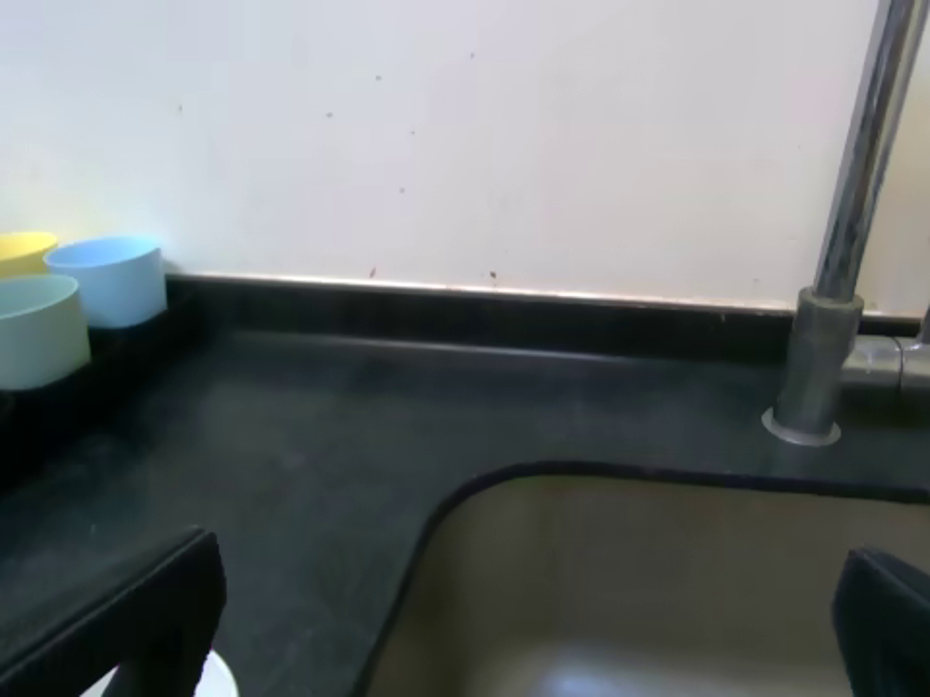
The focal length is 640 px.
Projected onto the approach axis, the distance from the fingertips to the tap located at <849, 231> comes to 28.0 cm.
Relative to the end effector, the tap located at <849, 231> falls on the right.
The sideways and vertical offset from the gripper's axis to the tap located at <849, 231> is 17.3 cm right and 3.5 cm down.
